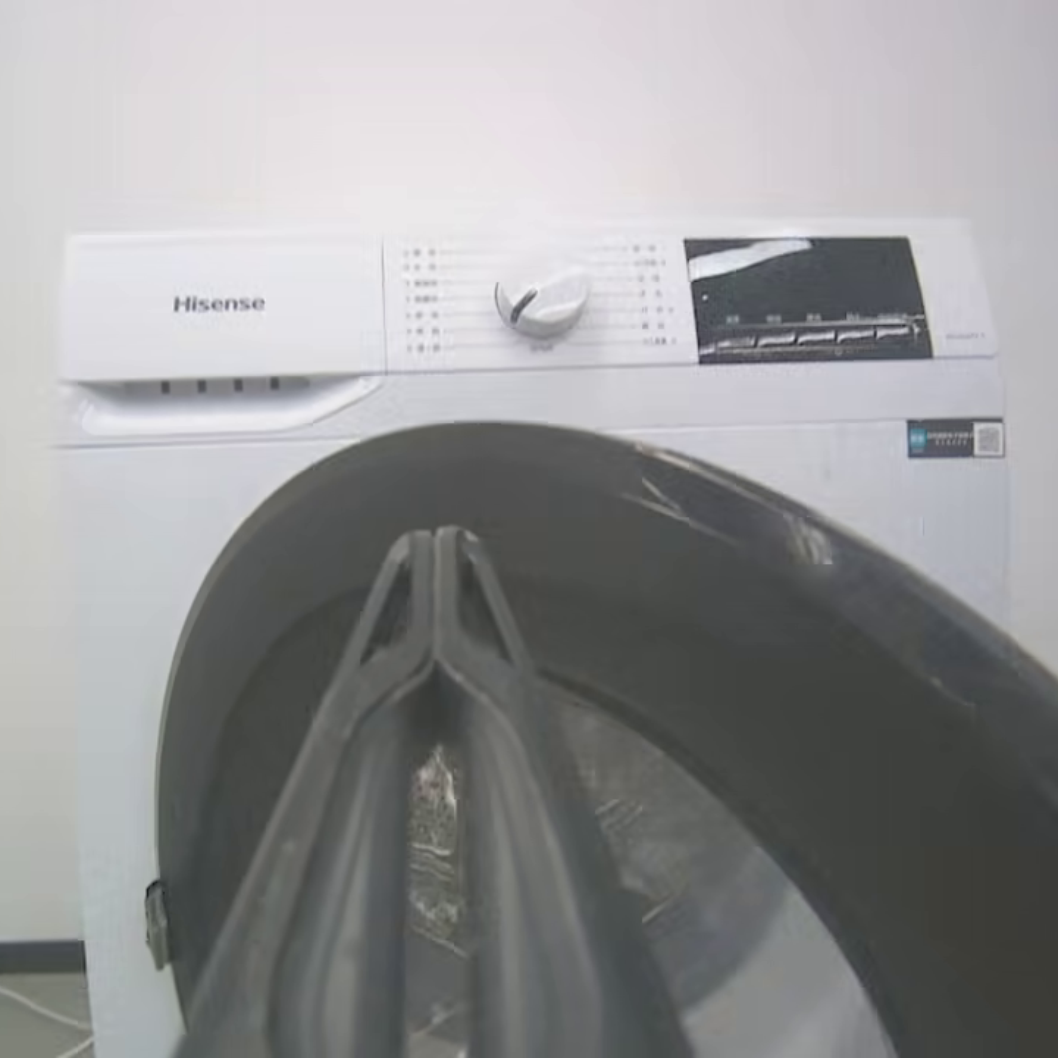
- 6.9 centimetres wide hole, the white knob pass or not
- Yes.
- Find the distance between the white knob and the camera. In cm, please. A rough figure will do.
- 43 centimetres.
